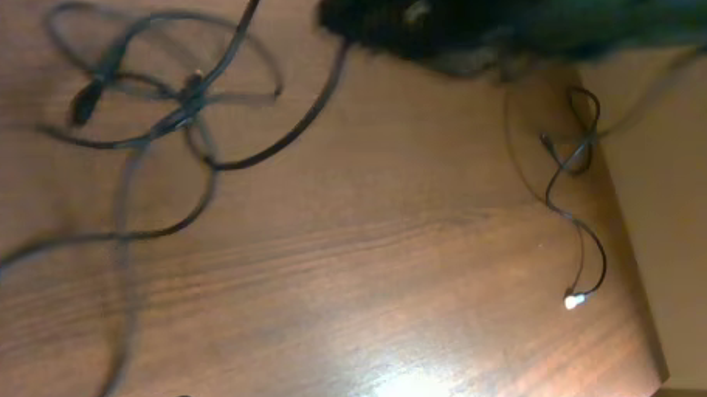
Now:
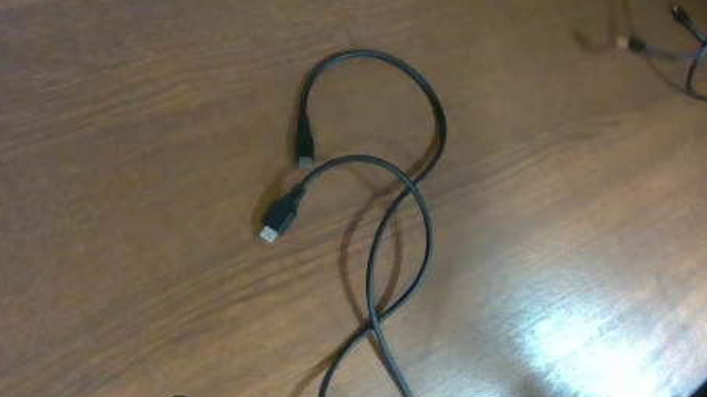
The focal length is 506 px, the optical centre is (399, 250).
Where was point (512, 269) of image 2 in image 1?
[383, 324]
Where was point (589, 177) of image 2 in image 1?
[459, 256]
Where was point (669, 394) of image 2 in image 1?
out of view
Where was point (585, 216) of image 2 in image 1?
[451, 289]
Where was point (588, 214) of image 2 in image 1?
[454, 288]
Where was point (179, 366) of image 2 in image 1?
[40, 367]
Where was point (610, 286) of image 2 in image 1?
[464, 353]
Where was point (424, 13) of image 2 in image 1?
[341, 90]
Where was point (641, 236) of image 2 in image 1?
[495, 314]
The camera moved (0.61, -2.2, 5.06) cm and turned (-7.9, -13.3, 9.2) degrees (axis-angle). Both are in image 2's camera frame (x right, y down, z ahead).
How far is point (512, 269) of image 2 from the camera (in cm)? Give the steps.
Match in image 1: (383, 324)
Lens distortion: small
Without the rotation = (383, 324) rotated by (7.9, 13.3, -9.2) degrees = (508, 247)
Parallax in y = 247 − 269 = -22 px
Pixels from centre = 247 − 250 = -3 px
Depth = (focal length × move down − pixels from centre × move ahead) / parallax = (506 × (-2.2) − (-3) × 5.06) / (-22) = (-1113.2 − (-15.18)) / (-22) = -1098.02 / (-22) = 49.9 cm
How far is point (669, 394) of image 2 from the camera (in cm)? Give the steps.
Match in image 1: out of view, so can't triangulate
Estimated depth ≈ 55.6 cm
